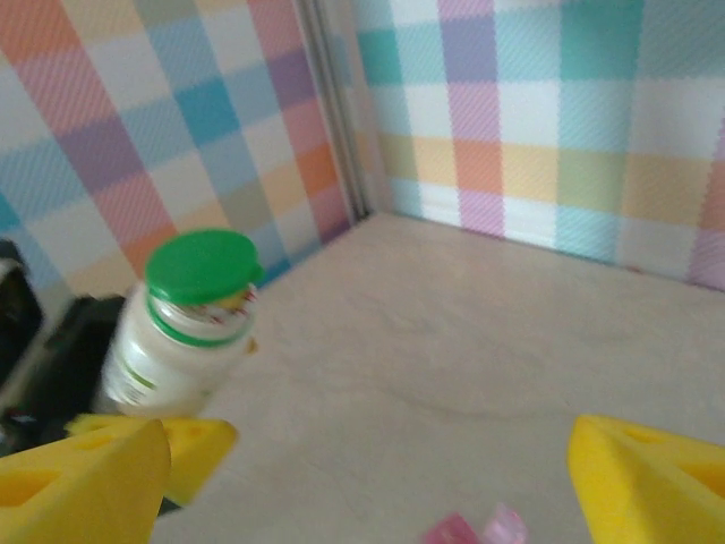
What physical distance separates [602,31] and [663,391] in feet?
1.320

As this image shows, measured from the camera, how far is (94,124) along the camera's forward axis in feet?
1.990

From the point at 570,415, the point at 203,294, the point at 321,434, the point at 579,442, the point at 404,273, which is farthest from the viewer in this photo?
the point at 404,273

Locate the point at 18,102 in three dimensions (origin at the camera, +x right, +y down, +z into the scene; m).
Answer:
(-0.419, -0.212, 0.547)

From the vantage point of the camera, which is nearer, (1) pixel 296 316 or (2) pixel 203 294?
(2) pixel 203 294

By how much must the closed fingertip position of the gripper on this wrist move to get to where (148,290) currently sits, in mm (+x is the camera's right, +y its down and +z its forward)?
(-74, -29, 63)

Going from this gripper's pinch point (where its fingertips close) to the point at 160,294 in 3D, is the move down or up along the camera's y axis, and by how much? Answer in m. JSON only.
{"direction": "up", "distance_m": 0.028}

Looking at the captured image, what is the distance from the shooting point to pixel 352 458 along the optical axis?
1.554 feet

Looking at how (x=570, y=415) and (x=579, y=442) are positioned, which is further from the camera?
(x=570, y=415)

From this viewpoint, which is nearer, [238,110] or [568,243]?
[568,243]

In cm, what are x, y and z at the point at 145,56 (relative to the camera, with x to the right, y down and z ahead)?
(-30.1, -30.9, 62.6)

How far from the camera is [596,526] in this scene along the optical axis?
8.3cm

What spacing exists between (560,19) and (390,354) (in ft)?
1.507

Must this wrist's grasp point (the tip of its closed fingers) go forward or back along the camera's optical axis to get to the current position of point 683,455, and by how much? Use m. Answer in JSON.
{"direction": "back", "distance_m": 0.022}

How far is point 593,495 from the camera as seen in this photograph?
8.4cm

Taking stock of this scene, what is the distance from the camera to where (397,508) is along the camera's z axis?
1.371 ft

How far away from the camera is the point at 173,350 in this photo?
0.161 metres

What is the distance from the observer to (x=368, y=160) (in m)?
0.903

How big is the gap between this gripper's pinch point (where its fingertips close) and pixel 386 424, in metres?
0.430

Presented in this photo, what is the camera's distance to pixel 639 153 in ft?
1.767

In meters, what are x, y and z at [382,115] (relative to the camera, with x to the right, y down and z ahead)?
(0.046, -0.290, 0.814)

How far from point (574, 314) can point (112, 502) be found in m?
0.591

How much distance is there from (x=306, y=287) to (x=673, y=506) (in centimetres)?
71.4

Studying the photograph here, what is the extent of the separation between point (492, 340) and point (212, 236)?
1.545 feet

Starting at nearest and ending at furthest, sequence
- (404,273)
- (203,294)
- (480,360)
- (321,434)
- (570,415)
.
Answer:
(203,294)
(570,415)
(321,434)
(480,360)
(404,273)

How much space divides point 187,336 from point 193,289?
0.021 m

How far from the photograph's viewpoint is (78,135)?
0.597 metres
